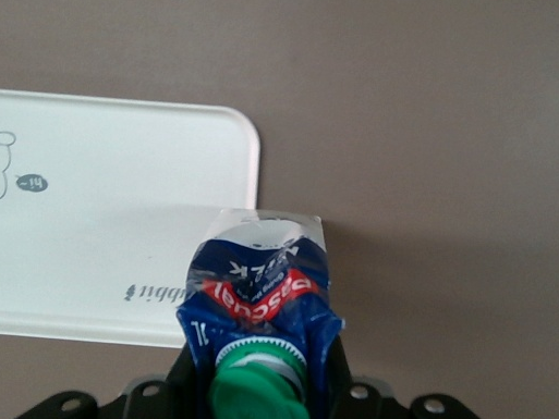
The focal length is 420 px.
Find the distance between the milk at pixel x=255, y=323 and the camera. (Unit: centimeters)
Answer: 14.6 cm
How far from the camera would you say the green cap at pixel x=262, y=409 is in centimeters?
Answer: 12.5 cm
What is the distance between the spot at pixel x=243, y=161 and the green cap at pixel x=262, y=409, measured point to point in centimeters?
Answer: 26.3 cm
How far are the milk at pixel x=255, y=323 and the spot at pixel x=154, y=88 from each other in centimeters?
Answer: 27.7 cm
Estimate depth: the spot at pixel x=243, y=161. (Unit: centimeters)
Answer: 36.7 cm
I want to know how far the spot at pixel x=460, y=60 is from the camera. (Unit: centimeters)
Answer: 35.2 cm
